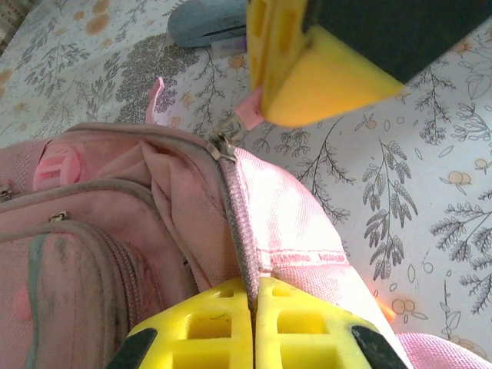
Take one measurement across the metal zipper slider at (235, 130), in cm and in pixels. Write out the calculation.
True size ≈ 2.6 cm
Endpoints: (215, 159), (261, 93)
Size in the image = √((261 − 215)² + (159 − 93)²) = 80 px
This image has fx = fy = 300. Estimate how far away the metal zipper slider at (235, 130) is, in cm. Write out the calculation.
Depth = focal length × true size / size in the image = 300 × 2.6 / 80 = 9.8 cm
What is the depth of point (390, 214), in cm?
21.4
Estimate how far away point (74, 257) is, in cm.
13.3
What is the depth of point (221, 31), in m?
0.31
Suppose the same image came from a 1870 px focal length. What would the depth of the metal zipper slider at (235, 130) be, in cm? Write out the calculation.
Depth = focal length × true size / size in the image = 1870 × 2.6 / 80 = 60.8 cm
